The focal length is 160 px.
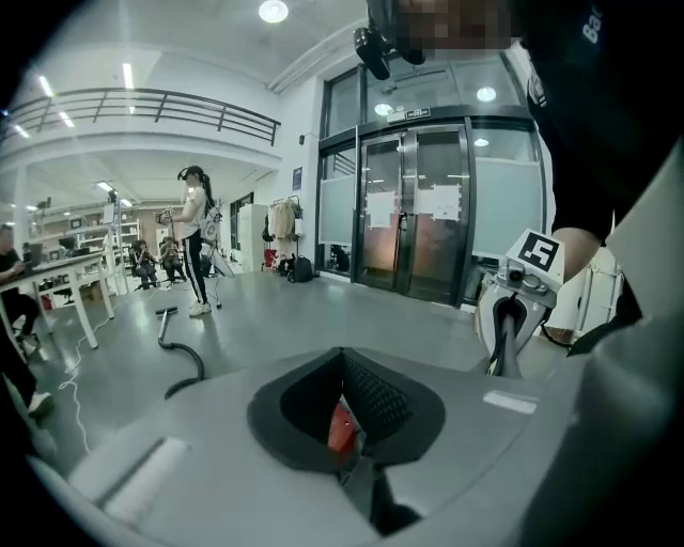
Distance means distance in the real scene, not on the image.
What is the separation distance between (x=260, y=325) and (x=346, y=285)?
161.9 cm

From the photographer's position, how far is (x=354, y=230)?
2680 millimetres

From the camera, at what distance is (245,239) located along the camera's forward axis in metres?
3.936

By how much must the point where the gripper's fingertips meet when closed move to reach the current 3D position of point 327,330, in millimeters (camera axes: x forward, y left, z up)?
(1297, 129, -498)

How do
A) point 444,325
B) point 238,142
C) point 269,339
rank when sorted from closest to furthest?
point 269,339
point 444,325
point 238,142

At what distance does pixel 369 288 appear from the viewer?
2609 millimetres

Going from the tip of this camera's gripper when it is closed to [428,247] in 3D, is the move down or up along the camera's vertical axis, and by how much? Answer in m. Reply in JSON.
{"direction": "up", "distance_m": 0.362}

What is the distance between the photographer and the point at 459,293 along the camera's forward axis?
1837 mm

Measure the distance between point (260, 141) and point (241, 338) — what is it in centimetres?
420.4

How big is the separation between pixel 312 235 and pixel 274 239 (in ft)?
3.203

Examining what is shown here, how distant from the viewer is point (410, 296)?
7.509 feet

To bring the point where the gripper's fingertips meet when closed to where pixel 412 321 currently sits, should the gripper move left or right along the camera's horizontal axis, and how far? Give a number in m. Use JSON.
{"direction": "right", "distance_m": 0.752}

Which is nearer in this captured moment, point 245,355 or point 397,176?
point 245,355

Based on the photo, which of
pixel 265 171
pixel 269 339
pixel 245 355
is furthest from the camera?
pixel 265 171

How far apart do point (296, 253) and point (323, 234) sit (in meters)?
0.672

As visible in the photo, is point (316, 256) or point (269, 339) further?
point (316, 256)

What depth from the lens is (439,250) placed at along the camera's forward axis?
6.395 feet

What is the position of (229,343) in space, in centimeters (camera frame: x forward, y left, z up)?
(106.0, 87.8, -58.1)

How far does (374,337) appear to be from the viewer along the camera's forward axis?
1.338 m

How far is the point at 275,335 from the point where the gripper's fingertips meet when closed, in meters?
1.377

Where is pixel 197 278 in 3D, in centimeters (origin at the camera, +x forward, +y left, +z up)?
(134.9, 148.7, -8.8)

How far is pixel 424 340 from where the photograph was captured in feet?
4.169

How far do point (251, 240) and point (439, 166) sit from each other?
406.4 cm

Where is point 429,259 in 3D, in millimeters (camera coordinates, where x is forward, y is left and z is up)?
(2057, -1210, 148)

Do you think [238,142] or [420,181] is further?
[238,142]

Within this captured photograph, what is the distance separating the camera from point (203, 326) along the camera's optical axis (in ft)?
3.929

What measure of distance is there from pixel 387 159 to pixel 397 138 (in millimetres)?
376
